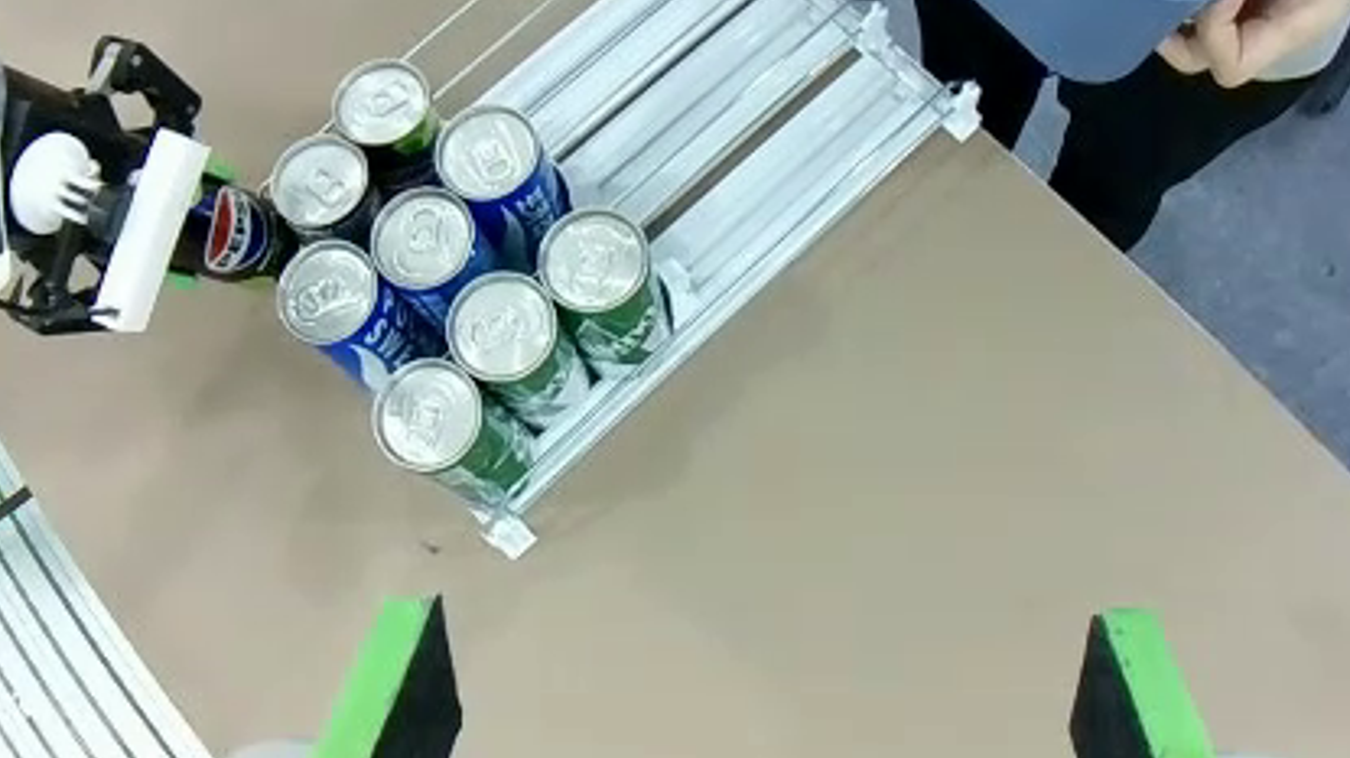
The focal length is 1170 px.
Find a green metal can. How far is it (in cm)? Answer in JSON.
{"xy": [505, 333], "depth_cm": 52.6}
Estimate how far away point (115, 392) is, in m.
0.669
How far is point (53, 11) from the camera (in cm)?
75.6
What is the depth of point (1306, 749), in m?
0.589
